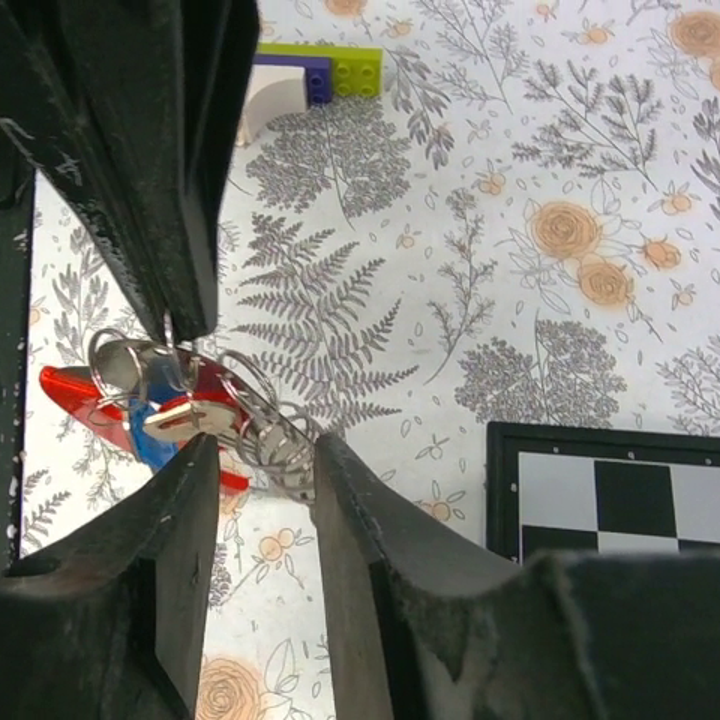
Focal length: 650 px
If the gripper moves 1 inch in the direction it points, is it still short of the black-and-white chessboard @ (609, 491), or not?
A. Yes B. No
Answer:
A
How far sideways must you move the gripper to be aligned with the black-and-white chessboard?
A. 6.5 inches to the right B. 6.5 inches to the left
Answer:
A
